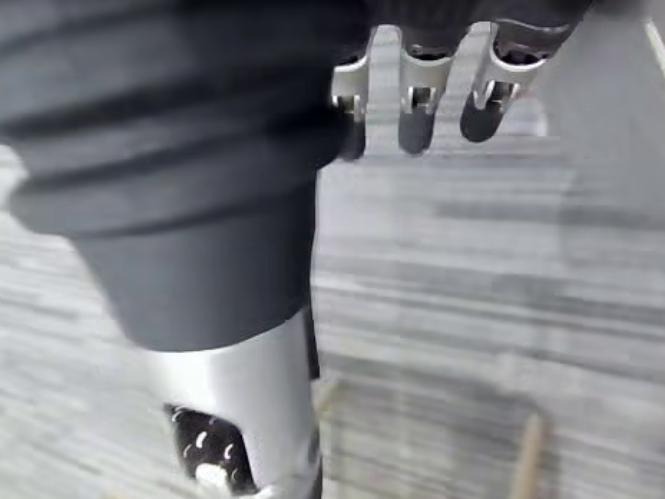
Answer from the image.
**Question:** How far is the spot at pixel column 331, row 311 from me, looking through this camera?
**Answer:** 30.8in

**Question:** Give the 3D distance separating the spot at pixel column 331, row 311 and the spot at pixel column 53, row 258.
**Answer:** 30.1in

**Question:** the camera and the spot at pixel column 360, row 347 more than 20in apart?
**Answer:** Yes

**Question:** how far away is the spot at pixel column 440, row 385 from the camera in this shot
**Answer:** 28.5in

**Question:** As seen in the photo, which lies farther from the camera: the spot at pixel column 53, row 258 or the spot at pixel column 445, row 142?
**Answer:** The spot at pixel column 53, row 258

